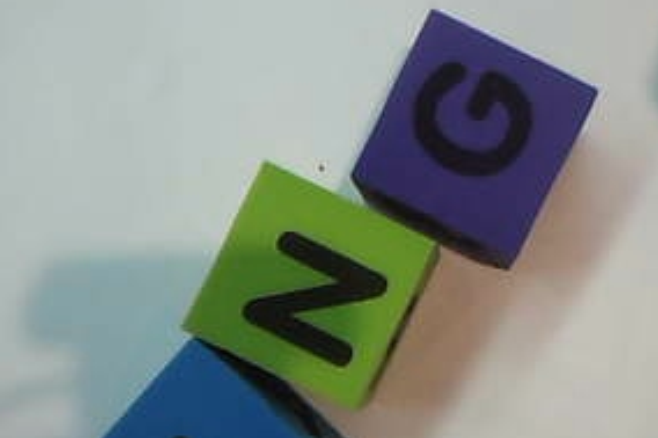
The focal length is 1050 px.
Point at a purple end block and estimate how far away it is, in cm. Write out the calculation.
Position in the image: (473, 137)
Opposite edges: (388, 101), (552, 181)
Size in pixels = sqrt((552 - 388)^2 + (181 - 101)^2) = 182 px
Physical size: about 4.8 cm
Distance = focal length * physical size / size in pixels = 1050 * 4.8 / 182 = 27.7 cm
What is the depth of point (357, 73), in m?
0.33
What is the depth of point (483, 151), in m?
0.28
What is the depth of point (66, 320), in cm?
32.2
